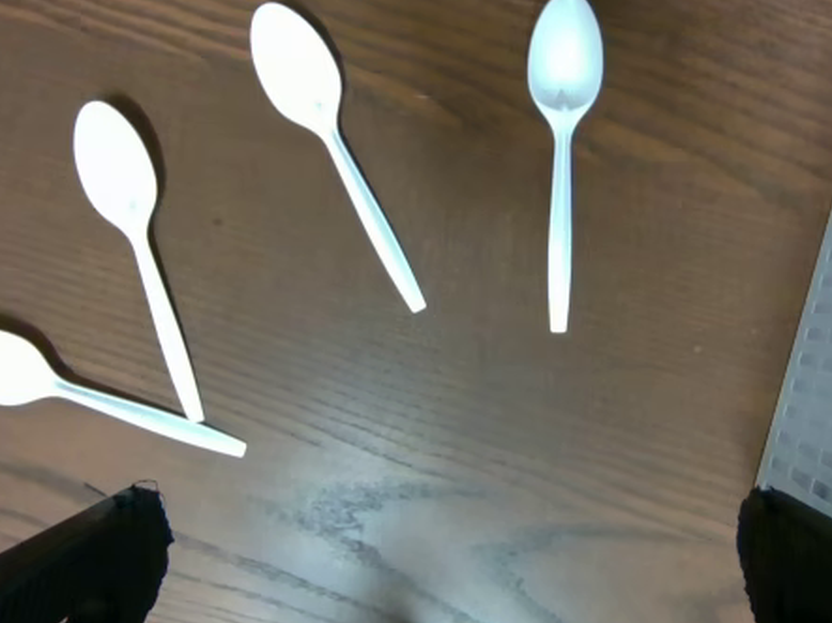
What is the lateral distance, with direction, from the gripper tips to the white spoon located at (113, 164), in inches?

6.6 inches to the left

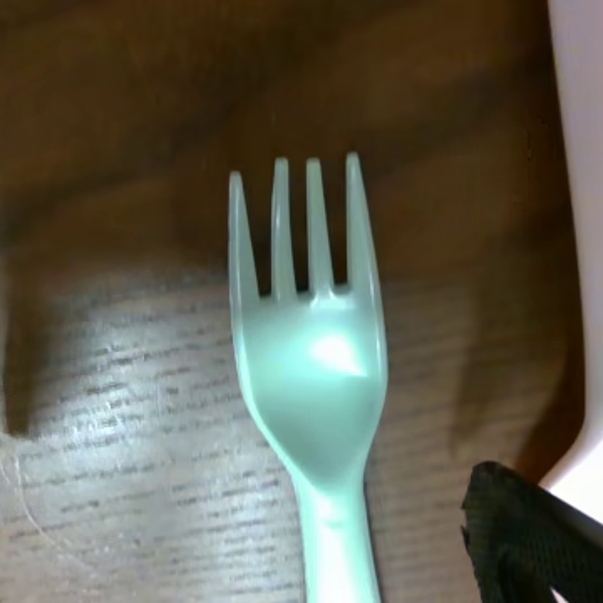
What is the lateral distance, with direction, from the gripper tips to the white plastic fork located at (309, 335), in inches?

0.6 inches to the right

